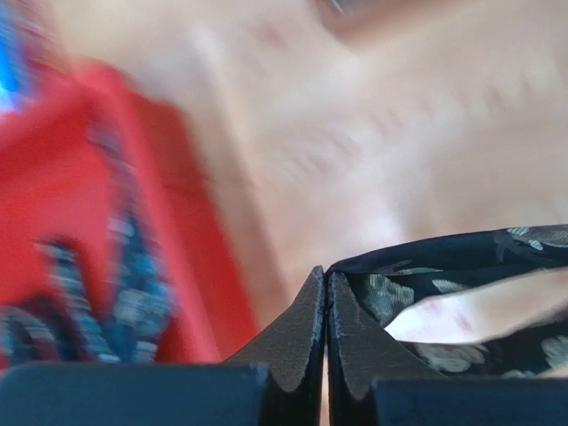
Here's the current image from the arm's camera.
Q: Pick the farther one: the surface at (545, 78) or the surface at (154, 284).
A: The surface at (154, 284).
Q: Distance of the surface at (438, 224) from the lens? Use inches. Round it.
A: 10 in.
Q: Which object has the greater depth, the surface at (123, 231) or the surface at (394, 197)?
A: The surface at (123, 231).
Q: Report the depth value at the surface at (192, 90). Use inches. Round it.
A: 13 in.
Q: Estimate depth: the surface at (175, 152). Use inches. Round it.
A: 12 in.
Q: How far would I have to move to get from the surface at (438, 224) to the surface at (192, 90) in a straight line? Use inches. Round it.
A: 7 in.
